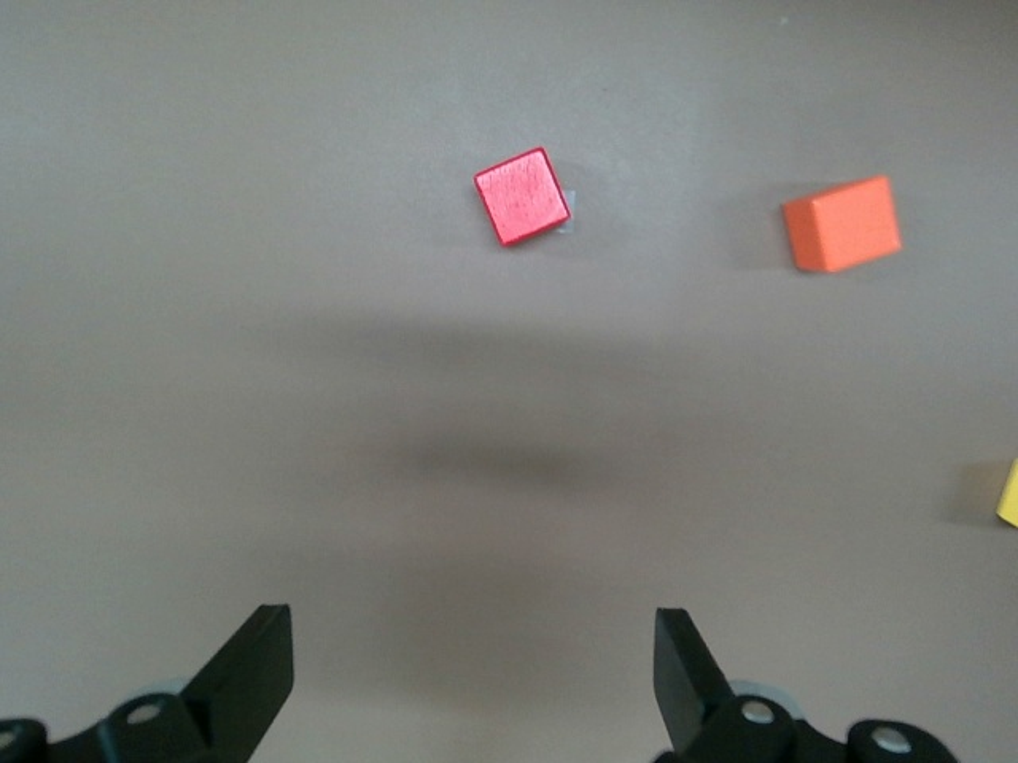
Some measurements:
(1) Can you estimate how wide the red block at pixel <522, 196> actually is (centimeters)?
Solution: 4.8cm
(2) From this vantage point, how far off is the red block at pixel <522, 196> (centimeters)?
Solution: 39.5cm
